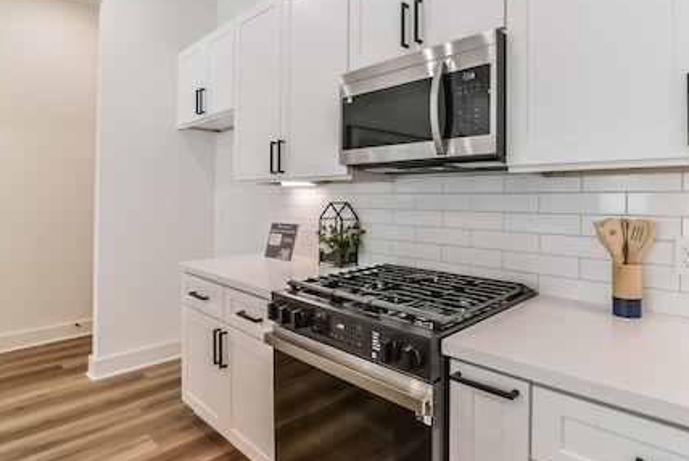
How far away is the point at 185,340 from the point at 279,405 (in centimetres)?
113

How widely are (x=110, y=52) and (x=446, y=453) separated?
138 inches

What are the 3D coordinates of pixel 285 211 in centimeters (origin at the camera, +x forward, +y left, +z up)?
(302, 39, 14)

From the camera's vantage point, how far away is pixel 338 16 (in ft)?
6.09

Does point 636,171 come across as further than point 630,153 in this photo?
Yes

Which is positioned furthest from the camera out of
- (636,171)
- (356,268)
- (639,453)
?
(356,268)

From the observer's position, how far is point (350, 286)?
5.49 ft

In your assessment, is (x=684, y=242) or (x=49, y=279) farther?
(x=49, y=279)

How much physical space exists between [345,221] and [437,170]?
2.68 ft

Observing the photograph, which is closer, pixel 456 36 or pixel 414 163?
pixel 456 36

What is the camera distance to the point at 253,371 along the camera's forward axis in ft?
6.68

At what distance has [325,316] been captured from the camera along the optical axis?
1508mm

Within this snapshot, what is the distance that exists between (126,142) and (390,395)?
304cm

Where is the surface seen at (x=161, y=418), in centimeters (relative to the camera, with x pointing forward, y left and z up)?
(280, 106, -111)

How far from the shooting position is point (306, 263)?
103 inches

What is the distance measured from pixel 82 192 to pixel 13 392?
1.84 meters

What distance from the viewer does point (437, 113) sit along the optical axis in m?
1.39

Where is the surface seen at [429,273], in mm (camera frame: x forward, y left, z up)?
(1925, -405, -192)

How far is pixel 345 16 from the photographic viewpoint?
1.82 metres

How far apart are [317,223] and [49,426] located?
1910 mm

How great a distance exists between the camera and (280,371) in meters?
1.75

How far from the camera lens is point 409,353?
1204 mm

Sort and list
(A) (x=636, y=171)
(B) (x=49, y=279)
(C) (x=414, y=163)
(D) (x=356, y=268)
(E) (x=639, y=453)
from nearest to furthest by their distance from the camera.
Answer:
(E) (x=639, y=453) < (A) (x=636, y=171) < (C) (x=414, y=163) < (D) (x=356, y=268) < (B) (x=49, y=279)
